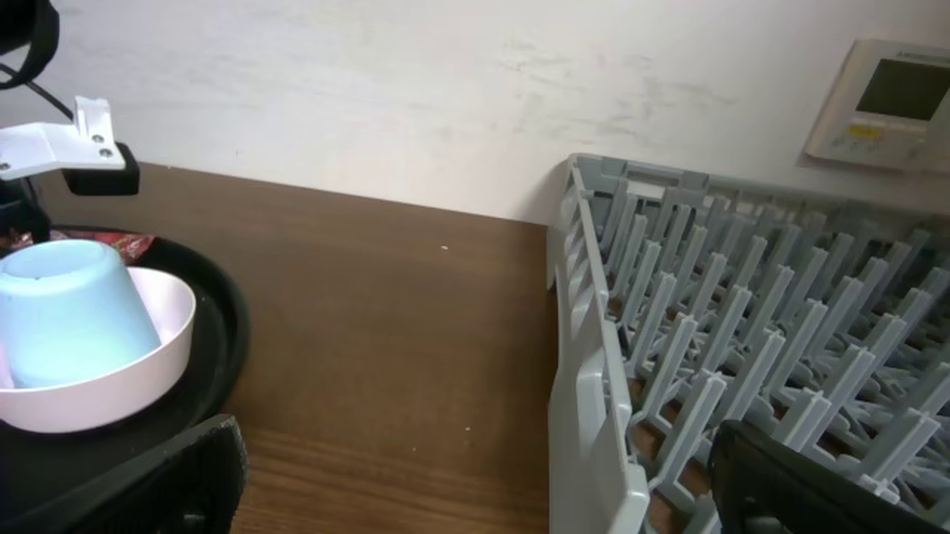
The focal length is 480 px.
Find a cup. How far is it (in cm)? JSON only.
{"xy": [77, 331], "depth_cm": 25.9}
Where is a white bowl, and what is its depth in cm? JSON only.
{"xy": [83, 405], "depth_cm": 26.5}
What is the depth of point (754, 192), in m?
0.549
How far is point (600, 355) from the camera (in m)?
0.257
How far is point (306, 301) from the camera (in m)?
0.415
